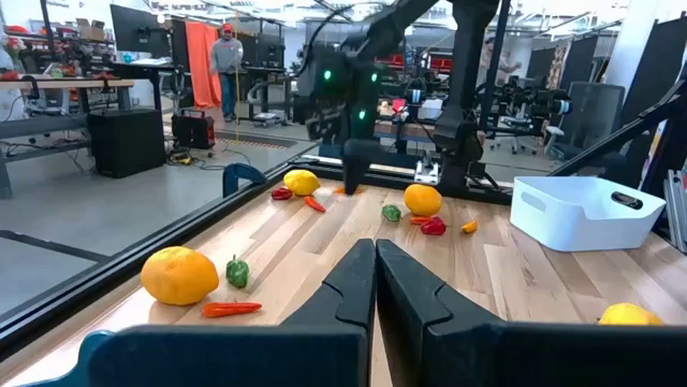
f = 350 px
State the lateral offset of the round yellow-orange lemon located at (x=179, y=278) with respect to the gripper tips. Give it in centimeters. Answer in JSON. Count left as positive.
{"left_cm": 17.4}

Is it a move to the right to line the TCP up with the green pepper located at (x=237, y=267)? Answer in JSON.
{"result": false}

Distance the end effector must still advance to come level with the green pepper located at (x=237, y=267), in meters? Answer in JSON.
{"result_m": 0.249}

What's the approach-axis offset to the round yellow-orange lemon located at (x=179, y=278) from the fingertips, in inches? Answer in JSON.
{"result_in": 7.7}

